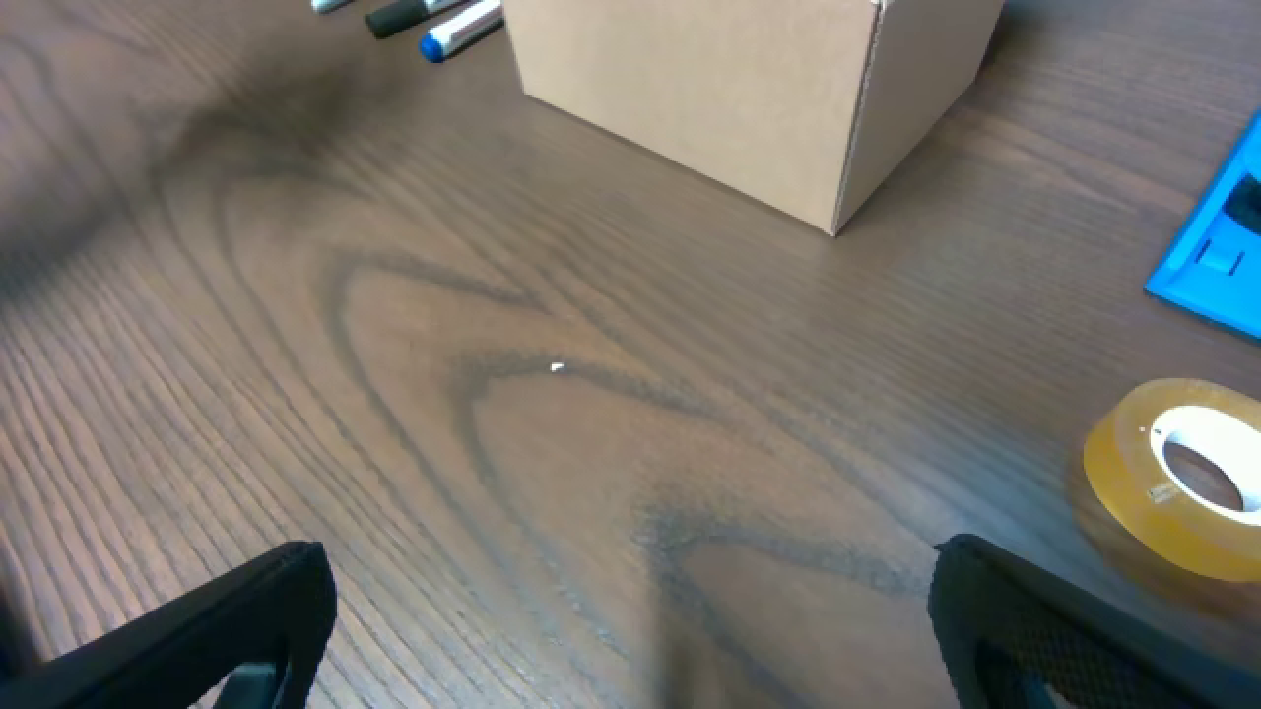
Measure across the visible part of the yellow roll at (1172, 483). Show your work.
Actual size ≈ 5.4 cm
Edges: (1172, 381), (1172, 560)
Size in pixels = 560 - 381 = 179 px
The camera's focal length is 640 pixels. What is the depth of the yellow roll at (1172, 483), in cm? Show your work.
Distance = focal length * actual size / size in pixels = 640 * 5.4 / 179 = 19.3 cm
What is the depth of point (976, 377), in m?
0.226
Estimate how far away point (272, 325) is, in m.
0.277
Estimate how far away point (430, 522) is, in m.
0.217
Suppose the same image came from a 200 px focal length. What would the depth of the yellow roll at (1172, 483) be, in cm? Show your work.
Distance = focal length * actual size / size in pixels = 200 * 5.4 / 179 = 6.0 cm
